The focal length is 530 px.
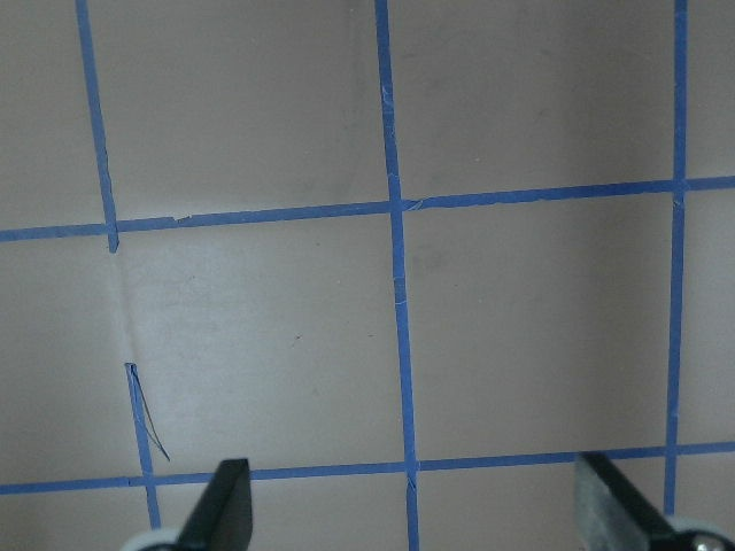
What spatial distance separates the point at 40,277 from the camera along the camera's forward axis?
1.547ft

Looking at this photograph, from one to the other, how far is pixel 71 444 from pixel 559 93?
0.54 m

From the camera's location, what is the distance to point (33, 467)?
50.4 cm

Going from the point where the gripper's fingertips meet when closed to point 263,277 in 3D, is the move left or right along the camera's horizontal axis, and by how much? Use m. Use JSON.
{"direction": "left", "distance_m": 0.105}

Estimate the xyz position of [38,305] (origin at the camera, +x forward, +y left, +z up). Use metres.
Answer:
(0.476, 0.296, -0.027)

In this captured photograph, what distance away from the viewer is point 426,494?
0.50 meters

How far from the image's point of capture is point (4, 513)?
513mm

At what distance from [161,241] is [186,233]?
24 mm

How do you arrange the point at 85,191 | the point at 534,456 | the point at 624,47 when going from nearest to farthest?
the point at 624,47 → the point at 85,191 → the point at 534,456

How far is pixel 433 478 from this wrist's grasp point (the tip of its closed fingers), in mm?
365

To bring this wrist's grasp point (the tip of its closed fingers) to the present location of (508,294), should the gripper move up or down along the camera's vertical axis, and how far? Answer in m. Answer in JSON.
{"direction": "up", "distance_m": 0.041}

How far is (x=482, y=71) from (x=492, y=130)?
47 mm

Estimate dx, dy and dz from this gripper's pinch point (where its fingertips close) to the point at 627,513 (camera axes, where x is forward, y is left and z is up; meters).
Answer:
(-0.045, -0.044, 0.006)

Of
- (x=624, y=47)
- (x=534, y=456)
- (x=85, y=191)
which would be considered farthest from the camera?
(x=534, y=456)

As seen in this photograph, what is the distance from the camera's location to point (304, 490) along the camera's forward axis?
502mm

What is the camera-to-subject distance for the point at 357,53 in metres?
0.43

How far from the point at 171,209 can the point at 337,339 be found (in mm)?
182

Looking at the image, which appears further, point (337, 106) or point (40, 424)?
point (40, 424)

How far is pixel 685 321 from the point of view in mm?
467

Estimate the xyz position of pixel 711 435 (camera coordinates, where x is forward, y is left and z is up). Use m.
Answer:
(0.485, -0.312, -0.146)

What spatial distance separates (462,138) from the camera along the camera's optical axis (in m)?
0.44

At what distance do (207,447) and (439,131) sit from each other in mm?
353

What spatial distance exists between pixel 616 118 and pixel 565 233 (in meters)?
0.10

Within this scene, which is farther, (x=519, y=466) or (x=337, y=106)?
(x=519, y=466)

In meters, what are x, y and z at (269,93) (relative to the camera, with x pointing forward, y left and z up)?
(0.440, 0.083, 0.150)

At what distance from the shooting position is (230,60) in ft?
1.43

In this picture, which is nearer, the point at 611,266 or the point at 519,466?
the point at 611,266
